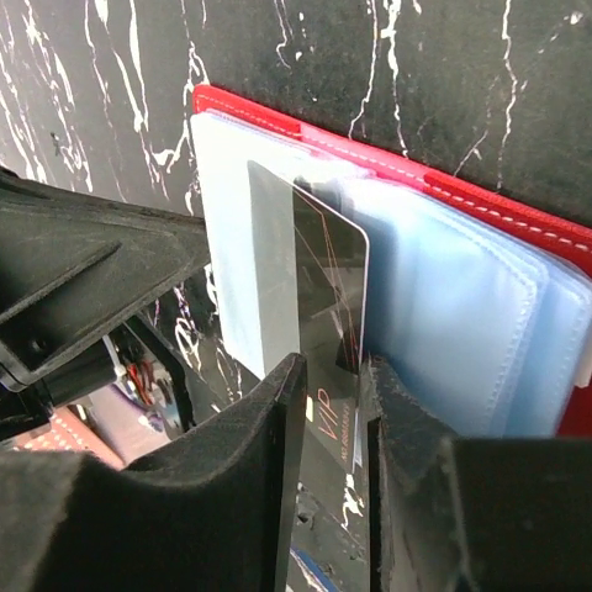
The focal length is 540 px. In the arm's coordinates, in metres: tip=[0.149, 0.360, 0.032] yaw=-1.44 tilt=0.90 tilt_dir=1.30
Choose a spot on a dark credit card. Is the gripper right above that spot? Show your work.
Dark credit card: at (332, 276)
Spot straight below the gripper: (331, 364)
Offset right in the image ≈ 0.001 m
Offset up in the image ≈ 0.028 m
Image right, in the arm's axes = (cos(yaw), sin(yaw)) = (cos(-1.44), sin(-1.44)) = (0.130, -0.991)
Image up, in the arm's axes = (-sin(yaw), cos(yaw)) = (0.991, 0.130)
Move = offset right × image right + offset up × image up = 0.001 × (0.130, -0.991) + 0.028 × (0.991, 0.130) = (0.028, 0.003) m
Goal = tip + move = (0.149, 0.360) + (0.028, 0.003) = (0.177, 0.363) m
Distance to move = √(0.028² + 0.003²) = 0.028 m
Lined up (within 0.02 m)? 0.028 ≥ 0.02, so no
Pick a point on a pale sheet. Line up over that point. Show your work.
Pale sheet: at (236, 246)
Spot straight below the gripper: (331, 364)
Offset right in the image ≈ -0.046 m
Offset up in the image ≈ 0.020 m
Image right, in the arm's axes = (cos(yaw), sin(yaw)) = (cos(-1.44), sin(-1.44)) = (0.130, -0.991)
Image up, in the arm's axes = (-sin(yaw), cos(yaw)) = (0.991, 0.130)
Move = offset right × image right + offset up × image up = -0.046 × (0.130, -0.991) + 0.020 × (0.991, 0.130) = (0.014, 0.048) m
Goal = tip + move = (0.149, 0.360) + (0.014, 0.048) = (0.163, 0.408) m
Distance to move = √(0.014² + 0.048²) = 0.050 m
Already lined up (within 0.02 m)? 0.050 ≥ 0.02, so no
